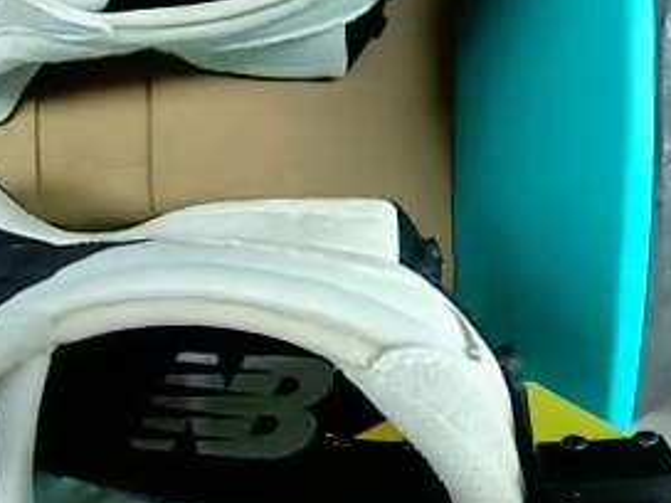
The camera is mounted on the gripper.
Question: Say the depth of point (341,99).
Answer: about 23.1 cm

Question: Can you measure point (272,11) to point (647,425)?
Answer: about 157.0 cm

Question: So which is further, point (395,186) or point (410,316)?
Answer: point (395,186)

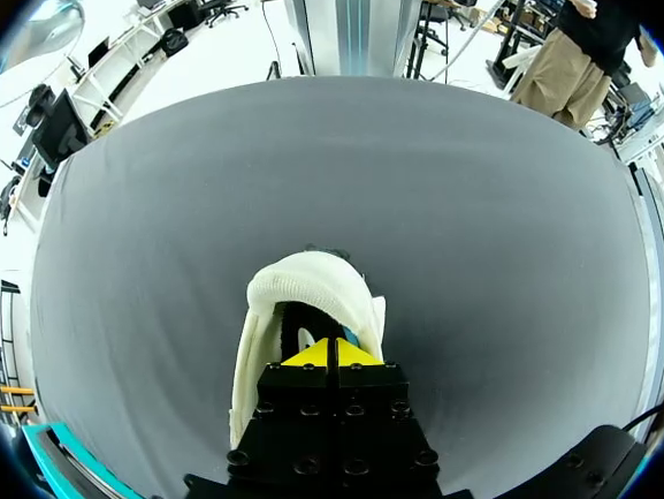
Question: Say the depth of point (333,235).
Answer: about 21.2 cm

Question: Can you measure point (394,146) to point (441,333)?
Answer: about 18.9 cm

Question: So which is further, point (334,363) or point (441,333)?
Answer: point (441,333)

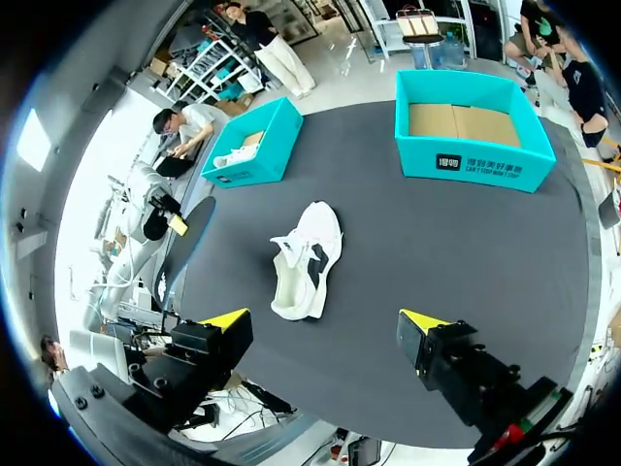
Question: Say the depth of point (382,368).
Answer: about 36.4 cm

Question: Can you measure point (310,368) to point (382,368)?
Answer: about 17.8 cm

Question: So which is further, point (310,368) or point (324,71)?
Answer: point (324,71)

